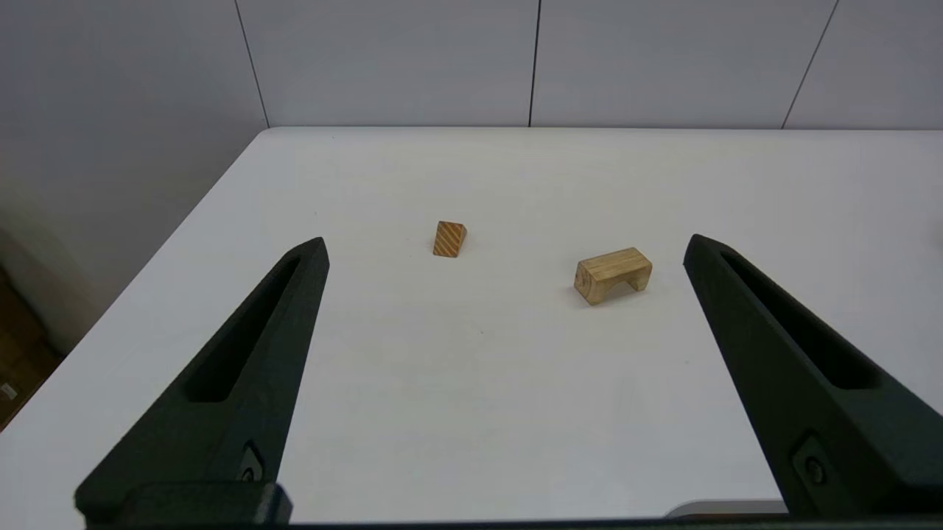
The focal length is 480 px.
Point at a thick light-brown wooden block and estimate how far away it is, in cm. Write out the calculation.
Location: (620, 266)
Edges: (575, 286), (650, 263)
Size in pixels = sqrt((650 - 575)^2 + (286 - 263)^2) = 78 px
True size ≈ 6.8 cm
Distance from the camera = focal length * true size / size in pixels = 480 * 6.8 / 78 = 41.8 cm
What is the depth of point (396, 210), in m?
0.534
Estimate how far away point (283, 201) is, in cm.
54.5
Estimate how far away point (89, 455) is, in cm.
30.0
